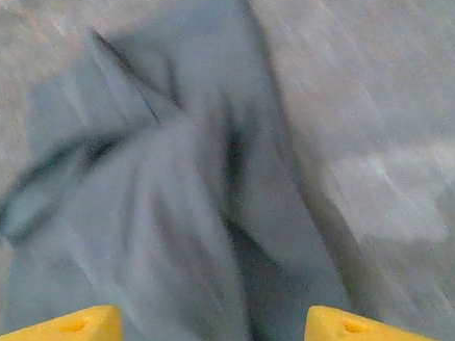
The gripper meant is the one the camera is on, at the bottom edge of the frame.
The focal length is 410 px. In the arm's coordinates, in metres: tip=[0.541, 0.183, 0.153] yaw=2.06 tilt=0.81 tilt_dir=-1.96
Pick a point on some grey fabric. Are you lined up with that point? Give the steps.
Grey fabric: at (159, 207)
Spot straight below the gripper: (357, 274)
Offset right in the image ≈ -0.082 m
Offset up in the image ≈ 0.033 m
Image right, in the arm's axes = (cos(yaw), sin(yaw)) = (cos(2.06), sin(2.06)) = (-0.470, 0.883)
Image up, in the arm's axes = (-sin(yaw), cos(yaw)) = (-0.883, -0.470)
Move = offset right * image right + offset up * image up = -0.082 * (-0.470, 0.883) + 0.033 * (-0.883, -0.470) = (0.009, -0.088) m
Target = tip + move = (0.541, 0.183) + (0.009, -0.088) = (0.550, 0.095) m
Length of the move = sqrt(0.009^2 + (-0.088)^2) = 0.088 m
Lined up (within 0.02 m)? 0.088 >= 0.02, so no
